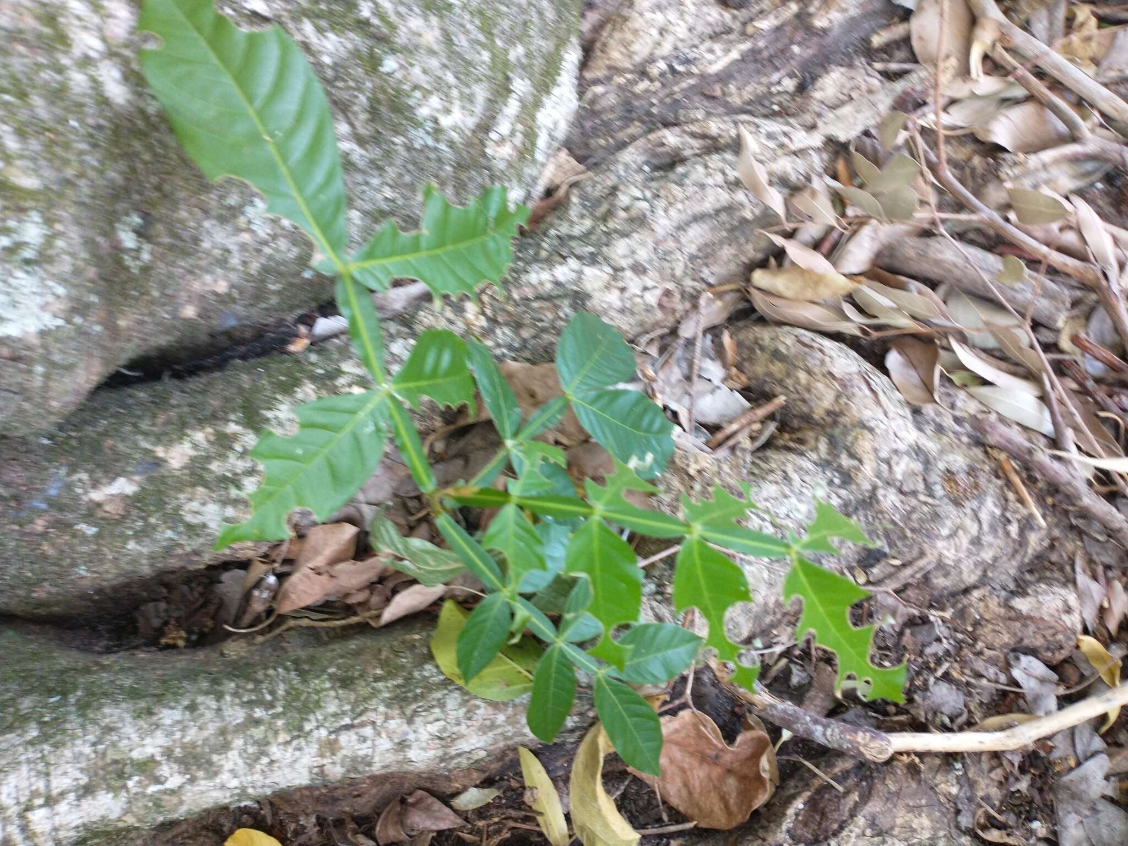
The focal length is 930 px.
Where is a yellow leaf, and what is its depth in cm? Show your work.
Position in the image: (1102, 669)
Endpoints: (1092, 638), (1116, 720)
Size in pixels = sqrt((1116 - 1092)^2 + (720 - 638)^2) = 85 px
Real size: about 5.0 cm
Depth = focal length * real size / size in pixels = 930 * 5.0 / 85 = 54.7 cm
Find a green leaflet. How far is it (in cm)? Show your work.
Position in the image: (444, 246)
Endpoints: (350, 271), (528, 217)
Size in pixels = sqrt((528 - 350)^2 + (271 - 217)^2) = 186 px
Real size: about 7.8 cm
Depth = focal length * real size / size in pixels = 930 * 7.8 / 186 = 39.0 cm
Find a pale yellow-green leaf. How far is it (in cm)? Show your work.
Position in the image: (802, 283)
Endpoints: (753, 278), (856, 287)
Size in pixels = sqrt((856 - 753)^2 + (287 - 278)^2) = 103 px
Real size: about 6.0 cm
Depth = focal length * real size / size in pixels = 930 * 6.0 / 103 = 54.2 cm
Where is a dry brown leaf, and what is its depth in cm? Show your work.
Position in the image: (712, 770)
Endpoints: (662, 747), (768, 797)
Size in pixels = sqrt((768 - 662)^2 + (797 - 747)^2) = 117 px
Real size: about 6.3 cm
Depth = focal length * real size / size in pixels = 930 * 6.3 / 117 = 50.1 cm
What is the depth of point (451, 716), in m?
0.469
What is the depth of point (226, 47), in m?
0.349
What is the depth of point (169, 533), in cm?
46.9
